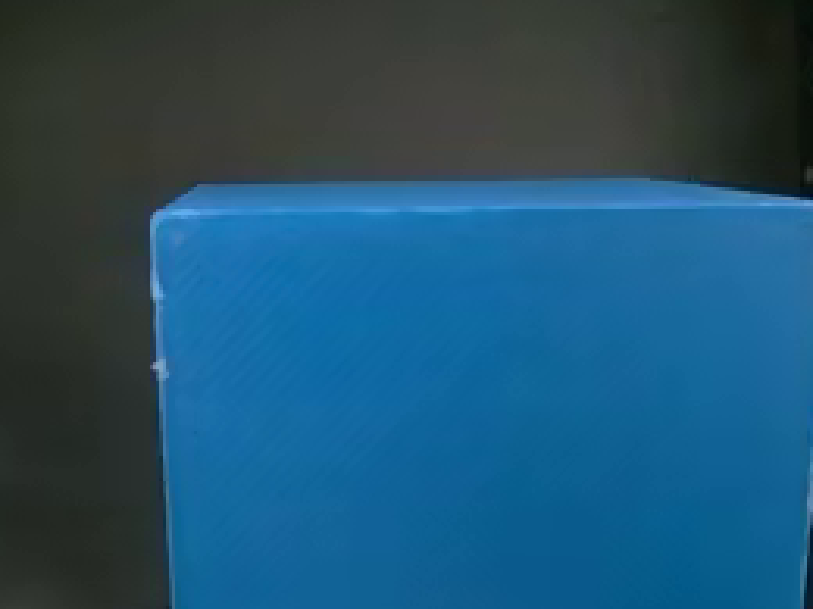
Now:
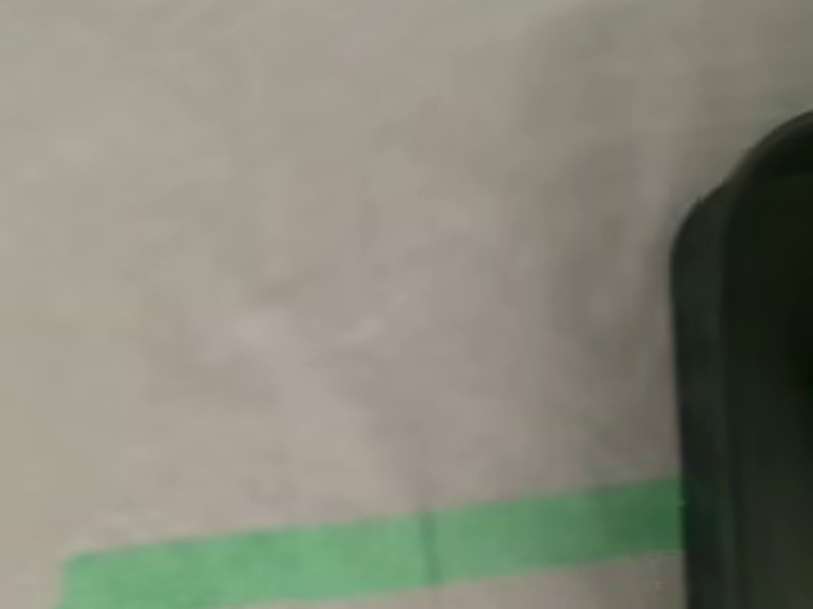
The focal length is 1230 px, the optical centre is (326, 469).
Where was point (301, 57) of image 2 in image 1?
out of view
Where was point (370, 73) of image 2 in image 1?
out of view
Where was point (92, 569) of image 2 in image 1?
out of view
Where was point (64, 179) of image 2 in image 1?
out of view
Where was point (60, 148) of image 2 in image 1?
out of view
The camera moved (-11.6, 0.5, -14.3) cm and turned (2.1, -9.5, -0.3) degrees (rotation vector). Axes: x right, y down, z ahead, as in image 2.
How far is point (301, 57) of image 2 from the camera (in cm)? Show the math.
In image 1: out of view, so can't triangulate
Depth by eye ≈ 29.9 cm
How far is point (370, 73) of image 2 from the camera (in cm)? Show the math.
In image 1: out of view, so can't triangulate
Depth by eye ≈ 30.0 cm
